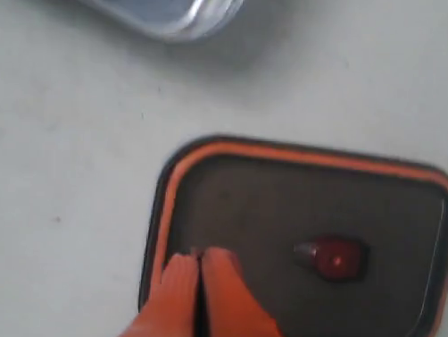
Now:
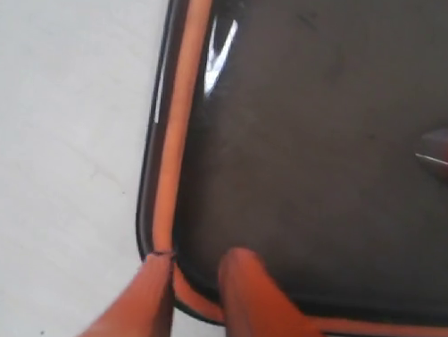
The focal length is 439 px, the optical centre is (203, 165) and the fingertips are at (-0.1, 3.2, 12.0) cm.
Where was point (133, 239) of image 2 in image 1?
[133, 299]
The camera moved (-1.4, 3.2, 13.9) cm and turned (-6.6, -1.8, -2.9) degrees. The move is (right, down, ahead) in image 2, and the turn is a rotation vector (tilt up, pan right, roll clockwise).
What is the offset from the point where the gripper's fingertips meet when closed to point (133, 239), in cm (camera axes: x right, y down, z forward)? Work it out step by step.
In image 1: (133, 299)
Lens distortion: too large to triangulate
Depth by eye ≈ 15.5 cm
Right of the camera = (x - centre x) · depth / focal length = (133 - 203) · 15.5 / 439 = -2.5 cm
Down from the camera = (y - centre y) · depth / focal length = (239 - 165) · 15.5 / 439 = 2.6 cm
Offset = (right, down, depth) - fingertips = (-2.5, 2.6, 15.5) - (-0.1, 3.2, 12.0) = (-2.4, -0.6, 3.5) cm
Would the fingertips close on that exact spot? no
